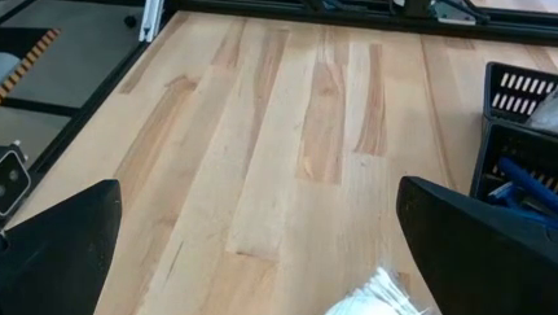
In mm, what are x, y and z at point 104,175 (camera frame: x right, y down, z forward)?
(-166, 17, 388)

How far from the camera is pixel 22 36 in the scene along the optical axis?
2.293m

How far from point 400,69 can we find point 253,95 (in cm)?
20.0

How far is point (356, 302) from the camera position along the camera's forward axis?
0.295m

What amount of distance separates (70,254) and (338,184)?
1.110ft

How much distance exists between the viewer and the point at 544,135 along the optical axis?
0.382 m

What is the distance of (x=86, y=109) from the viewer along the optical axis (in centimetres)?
46.0

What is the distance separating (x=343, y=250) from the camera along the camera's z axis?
349 millimetres

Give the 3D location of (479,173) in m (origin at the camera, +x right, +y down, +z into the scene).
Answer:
(0.160, 0.012, 0.363)

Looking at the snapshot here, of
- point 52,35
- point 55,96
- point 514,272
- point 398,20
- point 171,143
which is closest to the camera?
point 514,272

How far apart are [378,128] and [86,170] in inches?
11.95

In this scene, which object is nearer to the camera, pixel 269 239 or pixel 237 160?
pixel 269 239

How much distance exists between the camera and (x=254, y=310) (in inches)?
12.08

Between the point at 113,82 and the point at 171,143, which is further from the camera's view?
the point at 113,82

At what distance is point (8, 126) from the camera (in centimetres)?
70.7

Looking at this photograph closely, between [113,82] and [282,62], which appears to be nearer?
[113,82]

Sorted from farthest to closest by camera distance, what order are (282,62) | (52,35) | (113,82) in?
(52,35) > (282,62) > (113,82)

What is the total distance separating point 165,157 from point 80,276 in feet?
1.114

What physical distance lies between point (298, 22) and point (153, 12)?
22.0 centimetres

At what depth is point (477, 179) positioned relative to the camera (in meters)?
0.357

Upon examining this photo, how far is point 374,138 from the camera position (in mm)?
454

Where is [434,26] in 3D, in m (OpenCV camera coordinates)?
(0.222, -0.189, 0.626)

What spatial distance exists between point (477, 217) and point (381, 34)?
0.587 meters
